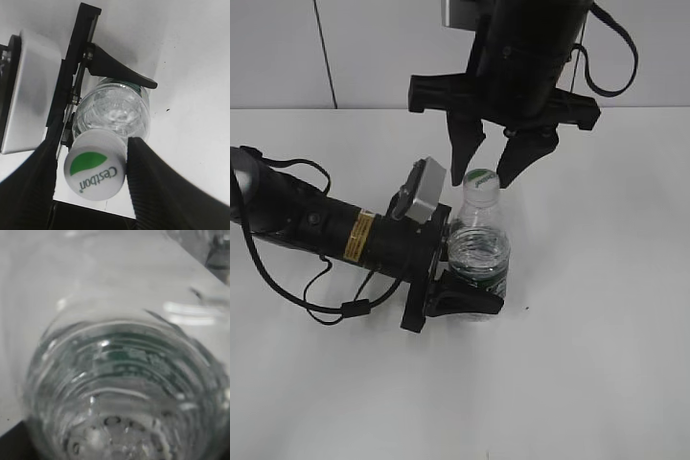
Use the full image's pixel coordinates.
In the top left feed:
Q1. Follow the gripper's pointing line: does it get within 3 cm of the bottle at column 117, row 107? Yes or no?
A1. Yes.

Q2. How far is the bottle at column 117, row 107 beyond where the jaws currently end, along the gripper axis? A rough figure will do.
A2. Approximately 5 cm.

